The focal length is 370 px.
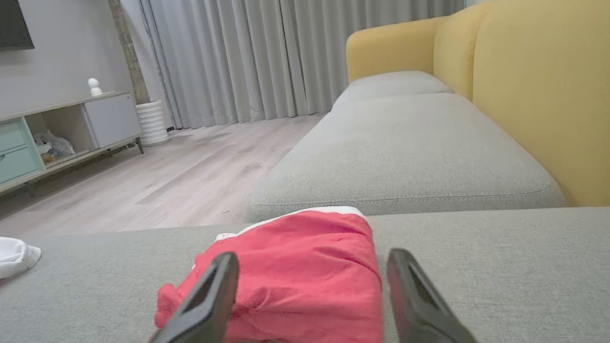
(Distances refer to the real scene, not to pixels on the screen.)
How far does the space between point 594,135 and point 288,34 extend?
131.66 inches

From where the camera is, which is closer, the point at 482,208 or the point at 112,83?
the point at 482,208

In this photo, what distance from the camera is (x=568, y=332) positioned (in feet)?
0.73

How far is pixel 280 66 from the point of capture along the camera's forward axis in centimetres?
373.6

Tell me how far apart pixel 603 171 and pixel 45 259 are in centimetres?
80.8

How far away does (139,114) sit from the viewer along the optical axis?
3246 millimetres

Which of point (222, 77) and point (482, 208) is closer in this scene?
point (482, 208)

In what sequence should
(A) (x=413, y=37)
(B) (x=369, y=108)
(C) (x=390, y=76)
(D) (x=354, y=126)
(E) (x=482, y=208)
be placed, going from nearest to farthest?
1. (E) (x=482, y=208)
2. (D) (x=354, y=126)
3. (B) (x=369, y=108)
4. (C) (x=390, y=76)
5. (A) (x=413, y=37)

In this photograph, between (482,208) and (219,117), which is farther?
(219,117)

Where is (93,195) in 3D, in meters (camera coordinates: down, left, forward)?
(0.139, 1.211, 2.117)

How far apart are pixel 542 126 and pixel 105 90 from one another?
130.91 inches

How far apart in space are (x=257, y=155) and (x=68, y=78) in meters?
1.62

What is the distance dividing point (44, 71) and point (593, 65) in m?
3.14

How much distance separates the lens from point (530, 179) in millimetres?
600

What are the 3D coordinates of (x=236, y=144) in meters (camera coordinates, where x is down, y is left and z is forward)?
(-0.197, 0.526, 2.915)

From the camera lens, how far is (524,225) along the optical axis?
1.255 ft

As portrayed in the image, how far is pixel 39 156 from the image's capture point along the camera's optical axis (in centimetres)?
216.3

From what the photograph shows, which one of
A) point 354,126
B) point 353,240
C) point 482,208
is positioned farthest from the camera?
point 354,126

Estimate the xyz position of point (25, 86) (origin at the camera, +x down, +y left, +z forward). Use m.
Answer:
(-0.560, 1.852, 2.531)

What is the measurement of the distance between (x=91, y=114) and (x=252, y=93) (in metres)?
1.61

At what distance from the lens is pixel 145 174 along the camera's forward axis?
95.73 inches

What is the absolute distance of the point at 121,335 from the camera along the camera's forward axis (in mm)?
279

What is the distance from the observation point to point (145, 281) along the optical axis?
0.36m
